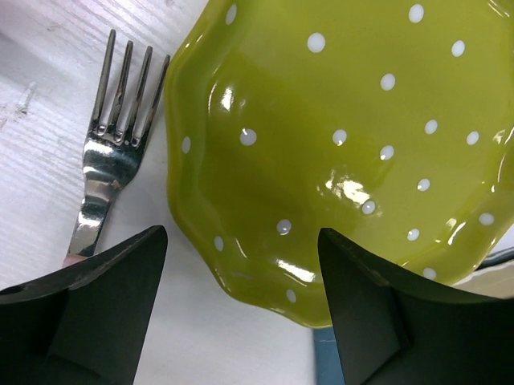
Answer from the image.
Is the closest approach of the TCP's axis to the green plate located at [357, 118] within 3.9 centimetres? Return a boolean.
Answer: false
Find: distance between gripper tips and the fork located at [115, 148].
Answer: approx 6.8 centimetres
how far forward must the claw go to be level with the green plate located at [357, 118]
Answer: 4.2 centimetres.
